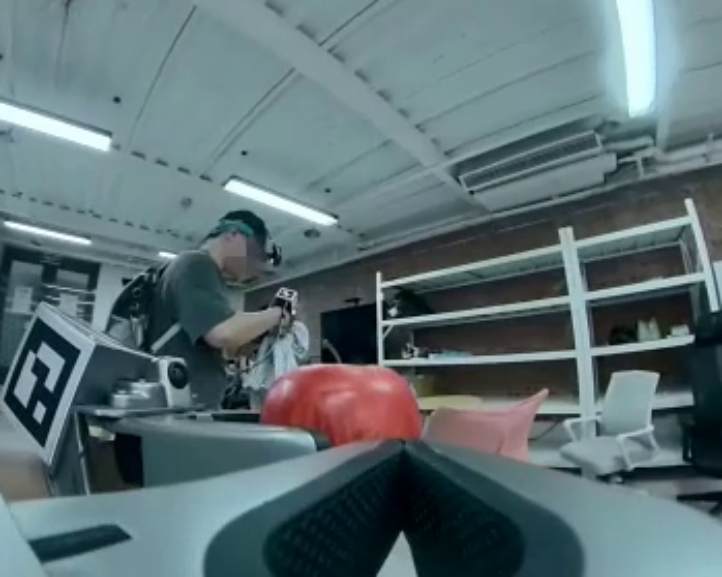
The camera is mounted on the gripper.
measured depth of pixel (503,23) (meters)	1.14
pixel (437,135) compared to pixel (319,94), nearer	pixel (319,94)
nearest to cam (pixel (652,412)|pixel (634,77))	pixel (634,77)
